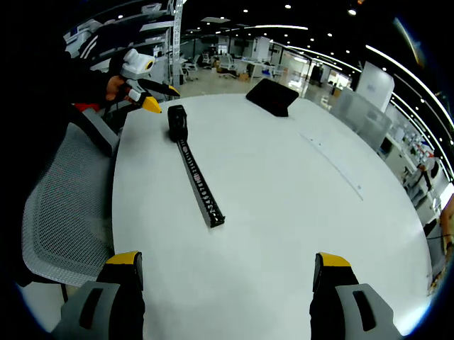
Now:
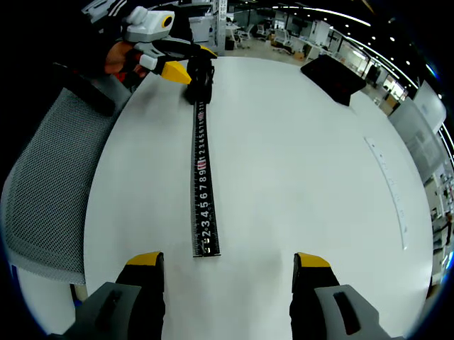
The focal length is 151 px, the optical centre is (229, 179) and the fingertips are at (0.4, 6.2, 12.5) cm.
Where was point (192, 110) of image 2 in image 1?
[176, 146]
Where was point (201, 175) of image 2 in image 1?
[199, 186]
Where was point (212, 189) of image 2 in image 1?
[212, 195]
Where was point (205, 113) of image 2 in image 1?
[188, 147]
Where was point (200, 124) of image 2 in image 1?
[186, 154]
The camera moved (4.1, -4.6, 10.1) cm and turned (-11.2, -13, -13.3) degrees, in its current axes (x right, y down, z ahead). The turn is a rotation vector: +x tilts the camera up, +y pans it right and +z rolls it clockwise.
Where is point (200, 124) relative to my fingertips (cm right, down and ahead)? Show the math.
Match in image 1: (186, 154)
Lens distortion: small
Without the rotation = (186, 154) rotated by (11.2, 13, 13.3) degrees = (230, 118)
Shift in x = 230 − 200 = 30 px
Pixels from centre = 230 − 229 = 1 px
Depth = (focal length × move right − pixels from centre × move ahead) ÷ shift = (151 × 4.1 − 1 × 10.1) ÷ 30 = (619.1 − 10.1) ÷ 30 = 609 ÷ 30 = 20.3 cm
Right of the camera ≈ -4.1 cm
Down from the camera ≈ -8.0 cm
Offset = (right, down, depth) − fingertips = (-4.1, -8.0, 20.3) − (0.4, 6.2, 12.5) = (-4.5, -14.2, 7.8) cm
If I closed now, would that point be between the fingertips? no
